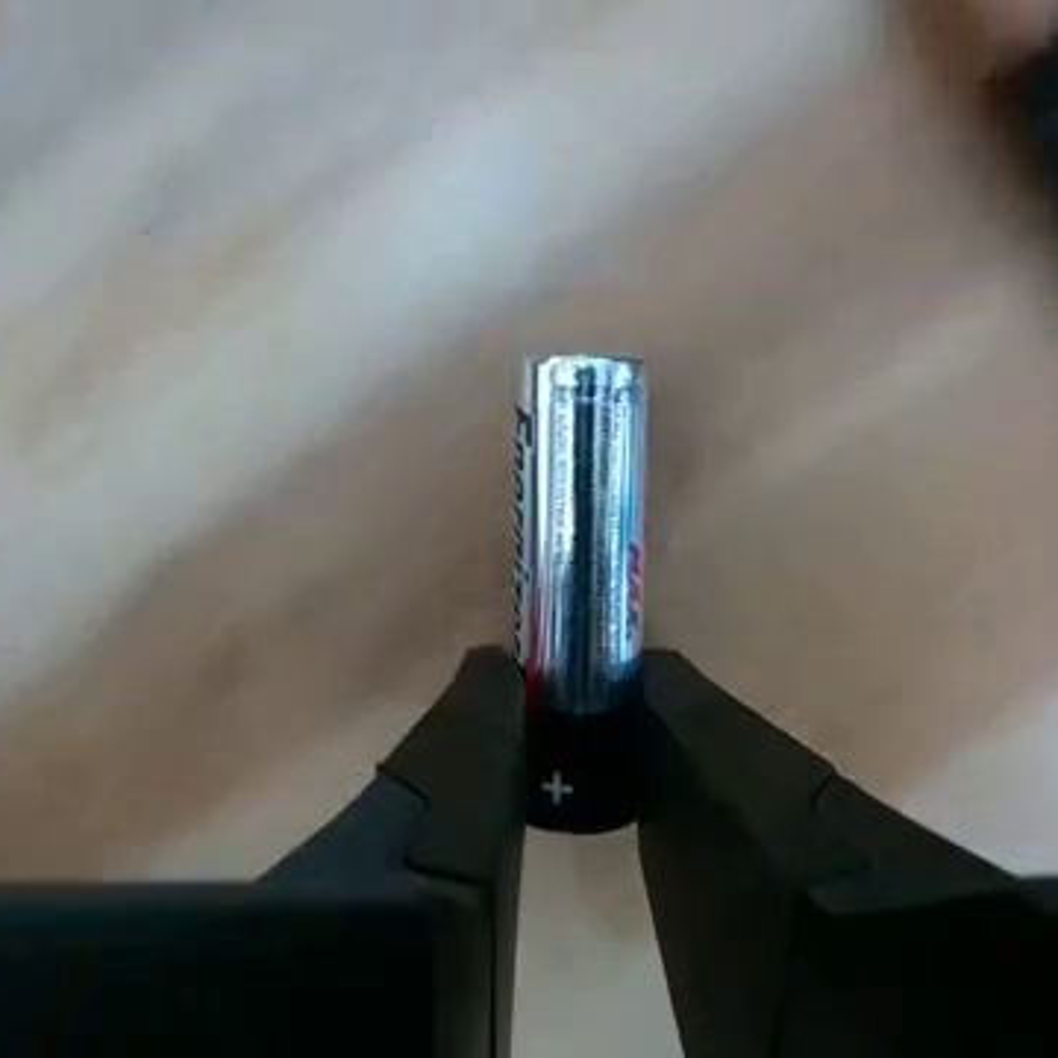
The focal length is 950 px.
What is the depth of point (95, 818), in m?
0.108
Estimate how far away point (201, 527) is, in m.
0.101
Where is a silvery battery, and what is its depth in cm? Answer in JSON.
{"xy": [583, 512], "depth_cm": 8.9}
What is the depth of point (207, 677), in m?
0.104
